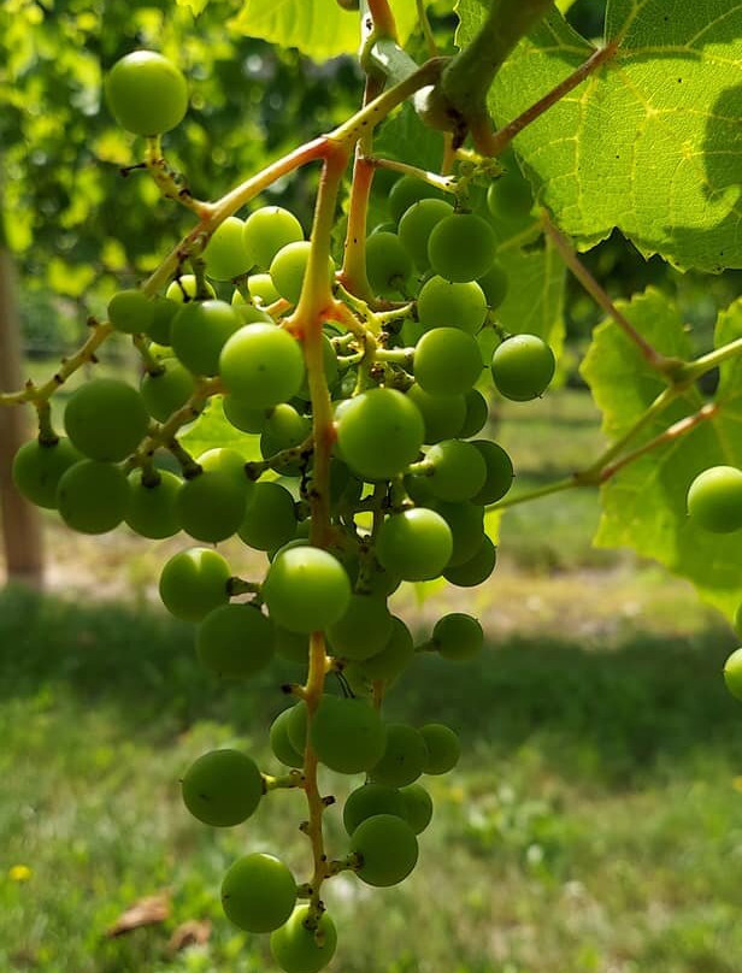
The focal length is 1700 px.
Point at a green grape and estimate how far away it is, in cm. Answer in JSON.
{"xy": [380, 434], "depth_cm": 24.4}
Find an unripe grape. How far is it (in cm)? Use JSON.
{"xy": [146, 93], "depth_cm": 25.8}
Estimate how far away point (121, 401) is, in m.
0.249
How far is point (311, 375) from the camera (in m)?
0.252
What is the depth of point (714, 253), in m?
0.319
